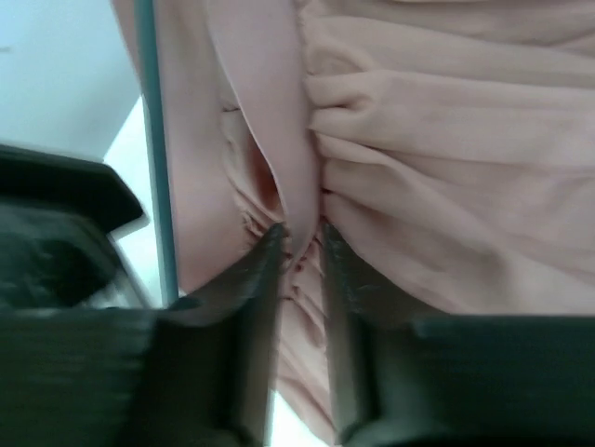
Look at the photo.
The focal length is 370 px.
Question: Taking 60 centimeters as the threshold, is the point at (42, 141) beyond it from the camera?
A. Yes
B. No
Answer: B

